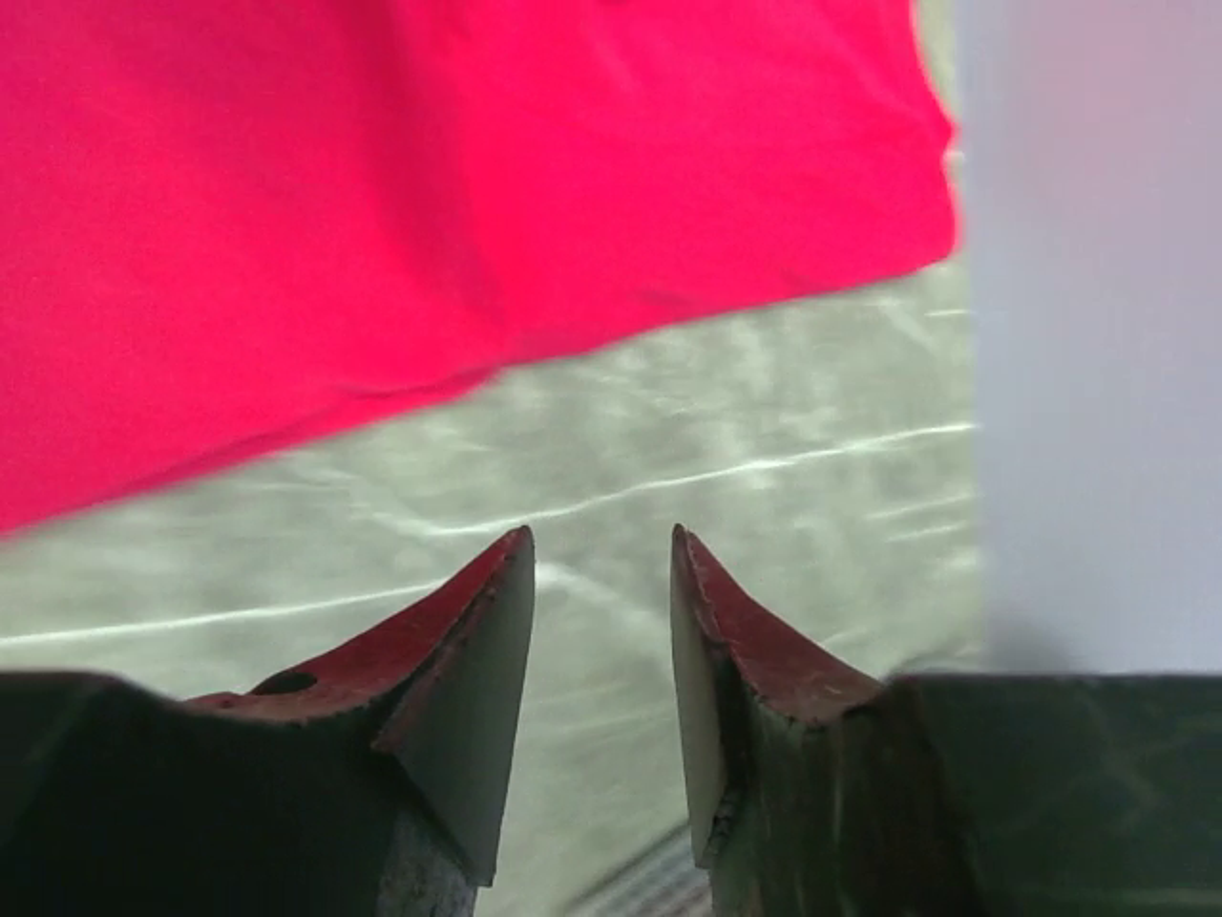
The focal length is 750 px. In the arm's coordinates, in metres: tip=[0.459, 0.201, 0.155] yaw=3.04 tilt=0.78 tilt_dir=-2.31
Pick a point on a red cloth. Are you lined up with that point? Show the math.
Red cloth: at (294, 218)
Spot straight below the gripper: (412, 415)
Gap right in the picture ≈ -0.033 m
Gap up in the picture ≈ 0.066 m
Picture right, in the arm's axes = (cos(yaw), sin(yaw)) = (cos(3.04), sin(3.04)) = (-0.995, 0.101)
Picture up, in the arm's axes = (-sin(yaw), cos(yaw)) = (-0.101, -0.995)
Move = gap right × picture right + gap up × picture up = -0.033 × (-0.995, 0.101) + 0.066 × (-0.101, -0.995) = (0.026, -0.069) m
Goal = tip + move = (0.459, 0.201) + (0.026, -0.069) = (0.485, 0.132) m
Distance to move = √(0.026² + (-0.069)²) = 0.074 m
Lined up (within 0.02 m)? 0.074 ≥ 0.02, so no
